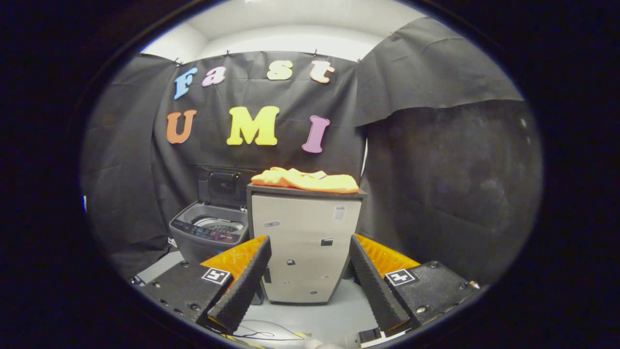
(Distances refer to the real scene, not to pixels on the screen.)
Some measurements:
point-to-point distance the spot at x=310, y=123–the spot at x=204, y=181 - 80.6 centimeters
point-to-point distance the folded yellow-orange garment @ x=306, y=180–the pale cabinet @ x=305, y=242 - 27.0 centimeters
point-to-point distance the spot at x=364, y=126–the small grey top-loading washing machine @ x=209, y=233 - 118.4 centimeters
